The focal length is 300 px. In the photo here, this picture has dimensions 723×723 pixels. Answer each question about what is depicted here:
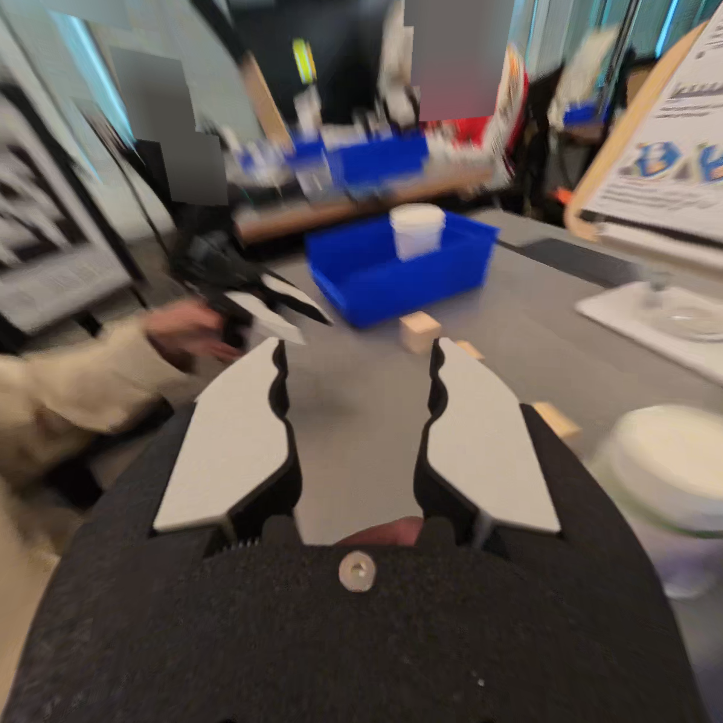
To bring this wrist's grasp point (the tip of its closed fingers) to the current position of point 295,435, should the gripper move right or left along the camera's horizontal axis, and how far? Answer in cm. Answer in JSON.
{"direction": "left", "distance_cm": 7.7}

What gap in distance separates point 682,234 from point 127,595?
0.498 m

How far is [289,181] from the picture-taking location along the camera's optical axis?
0.850m

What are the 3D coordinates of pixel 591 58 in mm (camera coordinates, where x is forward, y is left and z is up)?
(2529, -1914, 2523)

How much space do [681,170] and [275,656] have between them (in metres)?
0.522

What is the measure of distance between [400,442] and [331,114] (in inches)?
161.23

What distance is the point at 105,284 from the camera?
544 millimetres

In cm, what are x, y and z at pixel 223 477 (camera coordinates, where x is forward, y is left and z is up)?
(6.8, 3.1, -2.6)

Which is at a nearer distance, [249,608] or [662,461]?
[249,608]

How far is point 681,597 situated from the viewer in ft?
0.675

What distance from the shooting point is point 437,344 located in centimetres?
11.9

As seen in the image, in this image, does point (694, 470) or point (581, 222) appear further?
point (581, 222)

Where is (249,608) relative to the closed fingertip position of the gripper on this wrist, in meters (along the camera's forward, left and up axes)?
(-0.099, 0.016, -0.046)

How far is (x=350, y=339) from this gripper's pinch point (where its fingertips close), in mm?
356

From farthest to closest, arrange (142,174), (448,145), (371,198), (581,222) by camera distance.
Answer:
(142,174) → (448,145) → (371,198) → (581,222)

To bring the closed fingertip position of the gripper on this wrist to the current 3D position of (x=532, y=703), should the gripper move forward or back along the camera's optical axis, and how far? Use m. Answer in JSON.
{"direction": "back", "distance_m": 0.106}

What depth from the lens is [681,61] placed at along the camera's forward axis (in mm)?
341

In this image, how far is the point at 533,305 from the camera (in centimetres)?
50.5

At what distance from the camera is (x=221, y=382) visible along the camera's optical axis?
9.7cm

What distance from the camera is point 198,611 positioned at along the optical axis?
45 mm

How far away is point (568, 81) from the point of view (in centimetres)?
270.1

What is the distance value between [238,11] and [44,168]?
3.818 metres

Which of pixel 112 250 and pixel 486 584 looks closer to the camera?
pixel 486 584

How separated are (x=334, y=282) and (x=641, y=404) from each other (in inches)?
20.84

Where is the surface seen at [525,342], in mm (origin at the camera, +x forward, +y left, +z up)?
(437, -236, 28)

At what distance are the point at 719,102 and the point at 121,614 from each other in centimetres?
57.1

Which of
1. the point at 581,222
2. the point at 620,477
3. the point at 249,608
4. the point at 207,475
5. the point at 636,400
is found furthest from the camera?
the point at 581,222
